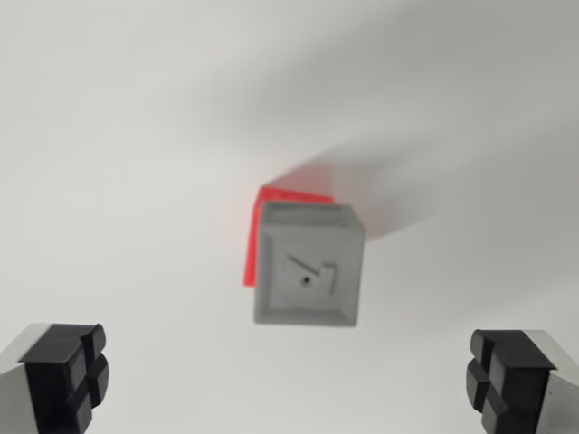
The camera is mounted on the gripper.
How far off is the grey cube from whoever took this picture? Reply in plain English. Answer: I'd estimate 22.9 cm.
From the camera, how far is the white tabletop near (118,136)? Reply in plain English. Answer: 31.6 cm from the camera.
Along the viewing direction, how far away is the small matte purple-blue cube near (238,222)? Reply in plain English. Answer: I can't answer that: there isn't a small matte purple-blue cube in the photo.
How far away does the surface at (112,172) sit from the point where this was shot? Reply in plain English. Answer: Close to 32.3 cm.
